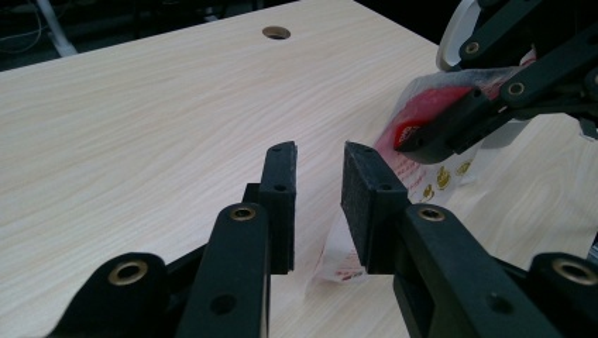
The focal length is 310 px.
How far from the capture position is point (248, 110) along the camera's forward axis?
0.389 meters

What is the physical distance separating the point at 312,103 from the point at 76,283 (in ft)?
1.040

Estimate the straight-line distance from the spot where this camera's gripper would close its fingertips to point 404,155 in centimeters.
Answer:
4.2

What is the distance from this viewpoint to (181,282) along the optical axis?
0.070 metres

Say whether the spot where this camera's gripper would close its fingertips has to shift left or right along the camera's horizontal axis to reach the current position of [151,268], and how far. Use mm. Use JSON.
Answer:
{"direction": "left", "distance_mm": 39}

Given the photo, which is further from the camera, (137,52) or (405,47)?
(405,47)

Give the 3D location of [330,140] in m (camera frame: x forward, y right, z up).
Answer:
(0.375, 0.039, 0.036)

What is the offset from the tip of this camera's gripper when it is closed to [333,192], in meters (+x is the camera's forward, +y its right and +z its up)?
(0.213, 0.027, -0.022)

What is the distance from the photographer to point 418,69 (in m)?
0.513

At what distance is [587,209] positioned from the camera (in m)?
0.358

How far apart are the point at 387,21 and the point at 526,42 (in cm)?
52.9

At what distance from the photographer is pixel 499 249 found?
307 mm

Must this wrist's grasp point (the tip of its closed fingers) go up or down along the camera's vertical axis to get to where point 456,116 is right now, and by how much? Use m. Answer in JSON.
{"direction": "up", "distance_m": 0.022}

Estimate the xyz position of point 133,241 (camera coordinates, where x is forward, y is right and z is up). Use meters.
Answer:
(0.263, -0.143, -0.062)

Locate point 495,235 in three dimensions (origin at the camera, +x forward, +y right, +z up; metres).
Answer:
(0.317, 0.205, -0.070)

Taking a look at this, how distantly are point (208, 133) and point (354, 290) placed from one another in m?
0.231

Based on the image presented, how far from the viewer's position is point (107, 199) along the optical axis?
284mm

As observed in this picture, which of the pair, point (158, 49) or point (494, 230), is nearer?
point (494, 230)

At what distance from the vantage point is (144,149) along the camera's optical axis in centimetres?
32.7

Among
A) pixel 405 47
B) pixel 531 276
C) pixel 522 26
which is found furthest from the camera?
pixel 405 47

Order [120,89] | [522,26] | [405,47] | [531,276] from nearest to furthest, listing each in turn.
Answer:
[531,276] → [522,26] → [120,89] → [405,47]

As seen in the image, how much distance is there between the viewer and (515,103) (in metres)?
0.116

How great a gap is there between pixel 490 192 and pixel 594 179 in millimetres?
165

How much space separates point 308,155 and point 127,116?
0.215m

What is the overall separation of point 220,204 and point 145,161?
0.096 meters

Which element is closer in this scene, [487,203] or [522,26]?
[522,26]

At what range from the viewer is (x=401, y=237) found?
0.077 metres
